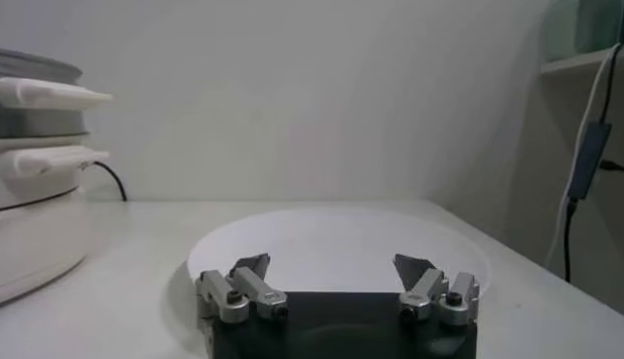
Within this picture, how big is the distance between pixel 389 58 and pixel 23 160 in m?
0.614

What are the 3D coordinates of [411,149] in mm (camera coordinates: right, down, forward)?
(215, -65, 723)

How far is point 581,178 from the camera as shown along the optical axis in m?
0.543

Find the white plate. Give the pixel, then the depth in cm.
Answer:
(334, 243), 44.4 cm

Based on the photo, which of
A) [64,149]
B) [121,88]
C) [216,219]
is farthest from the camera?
[121,88]

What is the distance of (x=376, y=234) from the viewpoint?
46.1cm

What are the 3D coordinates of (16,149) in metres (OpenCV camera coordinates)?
(-0.255, -0.026, 0.292)

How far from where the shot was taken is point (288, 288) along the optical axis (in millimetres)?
320

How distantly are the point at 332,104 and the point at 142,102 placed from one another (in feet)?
1.239

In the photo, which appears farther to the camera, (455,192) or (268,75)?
(455,192)

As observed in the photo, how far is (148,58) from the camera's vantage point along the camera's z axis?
65.1 centimetres

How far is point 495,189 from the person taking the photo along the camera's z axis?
754 mm

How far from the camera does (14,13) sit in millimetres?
629

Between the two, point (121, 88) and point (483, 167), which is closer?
point (121, 88)

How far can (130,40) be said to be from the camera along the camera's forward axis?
0.644 m

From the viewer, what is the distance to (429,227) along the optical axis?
44.7cm

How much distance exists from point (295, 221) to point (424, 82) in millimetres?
430

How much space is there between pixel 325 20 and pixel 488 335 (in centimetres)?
60.4
